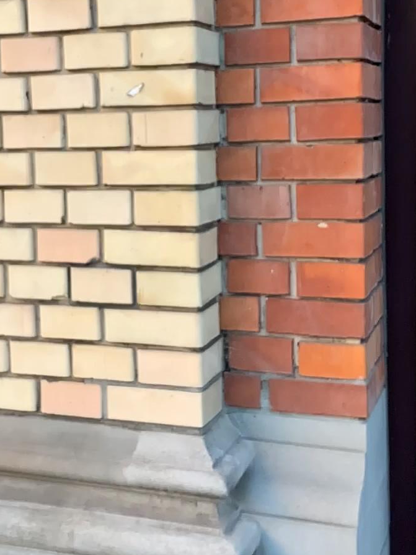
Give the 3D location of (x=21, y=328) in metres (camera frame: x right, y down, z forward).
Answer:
(-0.34, 0.09, 1.83)

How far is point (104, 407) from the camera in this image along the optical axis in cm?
180

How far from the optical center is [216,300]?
6.04 feet

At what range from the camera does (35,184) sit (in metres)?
1.78

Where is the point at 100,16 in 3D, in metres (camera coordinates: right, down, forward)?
(-0.19, -0.45, 1.68)

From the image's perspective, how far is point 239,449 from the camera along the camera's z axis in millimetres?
1755

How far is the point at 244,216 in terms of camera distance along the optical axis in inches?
71.2

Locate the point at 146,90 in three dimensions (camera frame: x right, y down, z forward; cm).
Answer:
(-10, -32, 168)

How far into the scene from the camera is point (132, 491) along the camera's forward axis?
176 cm

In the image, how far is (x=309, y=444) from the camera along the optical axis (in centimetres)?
180

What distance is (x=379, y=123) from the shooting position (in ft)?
5.71

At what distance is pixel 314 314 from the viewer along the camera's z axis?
1.80m
